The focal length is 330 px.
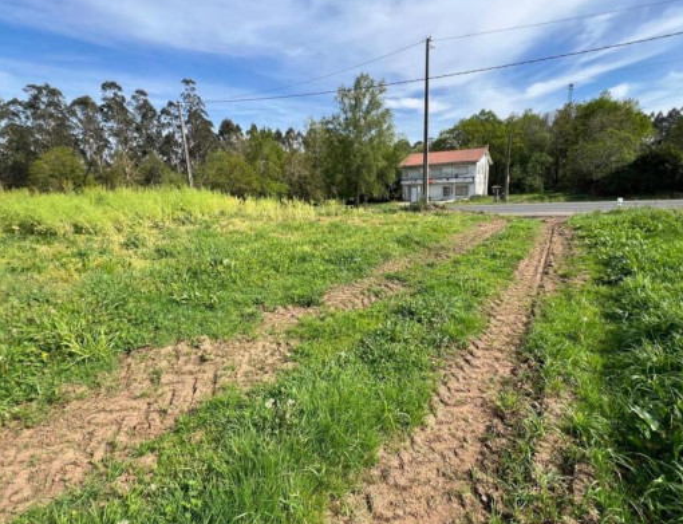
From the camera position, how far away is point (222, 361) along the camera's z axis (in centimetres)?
343

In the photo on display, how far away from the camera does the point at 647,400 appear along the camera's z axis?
7.77ft

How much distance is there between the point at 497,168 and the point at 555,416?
5111 cm

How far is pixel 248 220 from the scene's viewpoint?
12.0m

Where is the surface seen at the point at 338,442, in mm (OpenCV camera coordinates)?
(-18, 1258, 2280)

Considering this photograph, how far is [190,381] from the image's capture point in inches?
123

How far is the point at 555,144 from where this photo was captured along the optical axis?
4137 cm

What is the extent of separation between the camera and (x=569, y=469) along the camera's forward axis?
2.03 m

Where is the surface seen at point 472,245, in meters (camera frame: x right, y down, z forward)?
(3.53, -0.43, 8.71)

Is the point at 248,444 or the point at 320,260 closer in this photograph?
the point at 248,444

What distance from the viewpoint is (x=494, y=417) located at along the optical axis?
100 inches

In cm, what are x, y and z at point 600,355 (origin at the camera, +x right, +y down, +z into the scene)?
(263, 95, 319)

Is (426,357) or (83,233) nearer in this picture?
(426,357)

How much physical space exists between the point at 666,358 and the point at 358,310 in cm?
319

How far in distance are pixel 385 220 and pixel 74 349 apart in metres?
11.3

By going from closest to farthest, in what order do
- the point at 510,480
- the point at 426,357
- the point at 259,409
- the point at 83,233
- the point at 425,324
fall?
the point at 510,480 < the point at 259,409 < the point at 426,357 < the point at 425,324 < the point at 83,233

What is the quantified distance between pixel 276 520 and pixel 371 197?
40.2 meters

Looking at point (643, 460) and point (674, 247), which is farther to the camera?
point (674, 247)

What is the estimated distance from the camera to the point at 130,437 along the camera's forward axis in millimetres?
2489

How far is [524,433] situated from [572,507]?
0.56 metres

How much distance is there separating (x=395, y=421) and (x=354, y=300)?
2.52 m

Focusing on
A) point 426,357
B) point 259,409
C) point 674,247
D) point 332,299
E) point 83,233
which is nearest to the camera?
point 259,409

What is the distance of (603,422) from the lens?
2.30m
